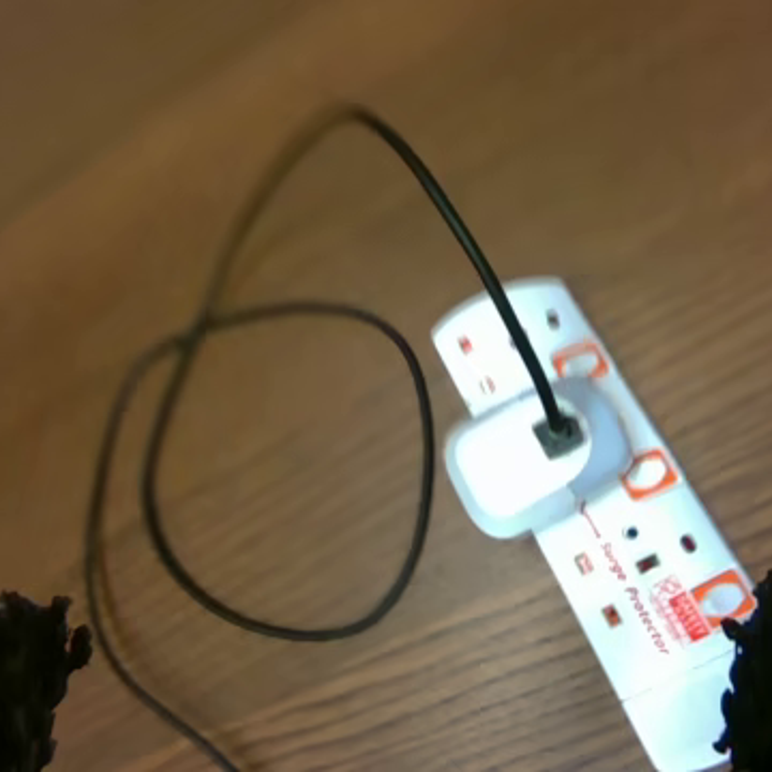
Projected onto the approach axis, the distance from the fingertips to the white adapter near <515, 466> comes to 16.1cm.
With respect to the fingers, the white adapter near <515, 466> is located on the right.
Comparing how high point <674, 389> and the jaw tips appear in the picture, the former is higher.
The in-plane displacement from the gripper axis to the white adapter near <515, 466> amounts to 4.2cm to the right and 7.1cm down.
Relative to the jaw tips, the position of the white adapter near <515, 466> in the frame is higher.
